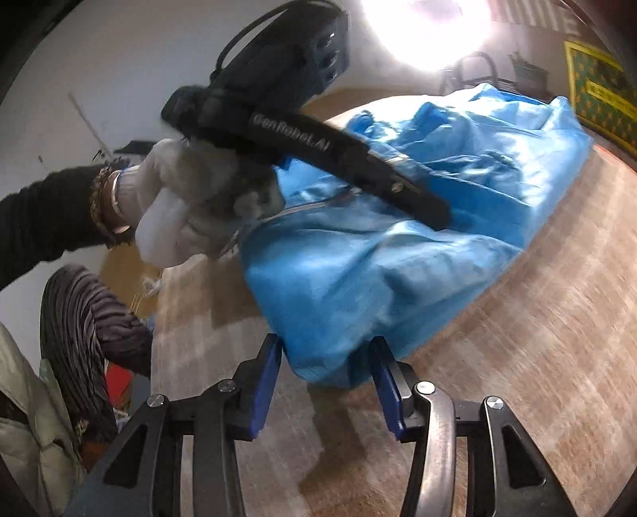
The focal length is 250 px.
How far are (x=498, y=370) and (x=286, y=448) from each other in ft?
0.433

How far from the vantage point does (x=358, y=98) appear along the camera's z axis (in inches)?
61.36

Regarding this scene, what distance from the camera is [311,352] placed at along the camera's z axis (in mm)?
103

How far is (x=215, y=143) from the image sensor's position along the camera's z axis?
0.109m

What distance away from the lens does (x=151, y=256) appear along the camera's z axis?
0.147 m

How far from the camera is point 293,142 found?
10.7 cm

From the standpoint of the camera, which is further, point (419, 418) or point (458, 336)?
point (458, 336)

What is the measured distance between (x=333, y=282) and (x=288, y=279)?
0.023 m

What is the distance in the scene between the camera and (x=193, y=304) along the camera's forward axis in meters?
0.236

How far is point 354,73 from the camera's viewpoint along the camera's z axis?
1.687 metres

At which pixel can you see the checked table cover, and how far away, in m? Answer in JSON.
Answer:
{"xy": [517, 358], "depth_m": 0.100}

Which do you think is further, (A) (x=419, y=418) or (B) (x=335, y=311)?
(B) (x=335, y=311)

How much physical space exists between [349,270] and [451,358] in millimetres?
78

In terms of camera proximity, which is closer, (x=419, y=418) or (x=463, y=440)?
(x=419, y=418)

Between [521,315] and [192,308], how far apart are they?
287 millimetres

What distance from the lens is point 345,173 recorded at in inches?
4.57

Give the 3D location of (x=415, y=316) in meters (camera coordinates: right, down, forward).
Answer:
(0.045, 0.020, 0.109)

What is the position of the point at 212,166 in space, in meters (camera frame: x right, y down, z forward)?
(-0.063, -0.063, 0.120)
